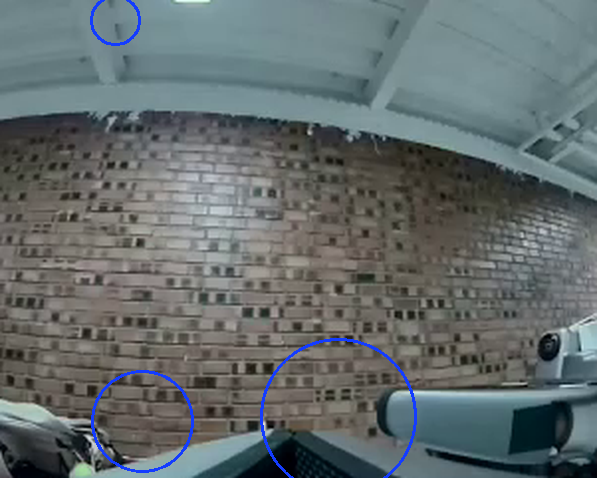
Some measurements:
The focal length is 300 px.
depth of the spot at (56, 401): 0.9 m
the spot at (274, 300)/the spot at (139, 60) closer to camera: The spot at (274, 300)
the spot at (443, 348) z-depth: 1.4 m
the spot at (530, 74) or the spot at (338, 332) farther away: The spot at (530, 74)
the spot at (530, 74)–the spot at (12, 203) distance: 3.2 m
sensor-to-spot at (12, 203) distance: 1.2 m
